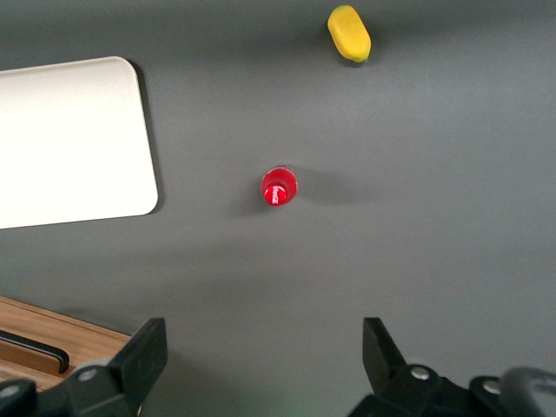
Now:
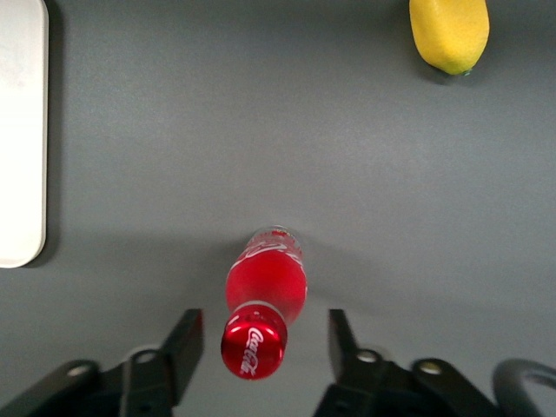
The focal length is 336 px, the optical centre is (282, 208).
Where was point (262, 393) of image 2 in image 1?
[290, 257]
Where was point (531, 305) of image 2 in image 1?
[429, 181]
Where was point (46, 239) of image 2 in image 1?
[158, 196]
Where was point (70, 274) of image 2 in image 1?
[174, 212]
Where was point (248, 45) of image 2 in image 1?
[245, 67]
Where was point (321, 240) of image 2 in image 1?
[306, 167]
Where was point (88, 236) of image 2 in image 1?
[180, 190]
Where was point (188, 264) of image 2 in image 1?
[237, 194]
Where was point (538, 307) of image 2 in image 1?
[433, 182]
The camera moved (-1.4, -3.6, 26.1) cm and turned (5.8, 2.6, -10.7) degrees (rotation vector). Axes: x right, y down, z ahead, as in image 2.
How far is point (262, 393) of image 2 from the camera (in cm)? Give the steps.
Same point in image 1: (290, 257)
Lens distortion: small
With the camera's turn undone = (290, 257) rotated by (-5.8, -2.6, 10.7) degrees = (262, 291)
Shift in y = 291 - 393 = -102 px
Pixels from centre = 291 - 208 = 83 px
Depth = (focal length * move down - pixels from centre * move ahead) / shift = (336 * (-3.6) - 83 * 26.1) / (-102) = (-1209.6 - 2166.3) / (-102) = -3375.9 / (-102) = 33.1 cm
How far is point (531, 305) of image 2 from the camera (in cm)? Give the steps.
Same point in image 1: (429, 181)
Lens distortion: small
With the camera's turn undone = (429, 181) rotated by (-5.8, -2.6, 10.7) degrees = (411, 241)
Shift in x = 411 - 531 = -120 px
Pixels from centre = 411 - 282 = 129 px
Depth = (focal length * move right - pixels from centre * move ahead) / shift = (336 * (-1.4) - 129 * 26.1) / (-120) = (-470.4 - 3366.9) / (-120) = -3837.3 / (-120) = 32.0 cm
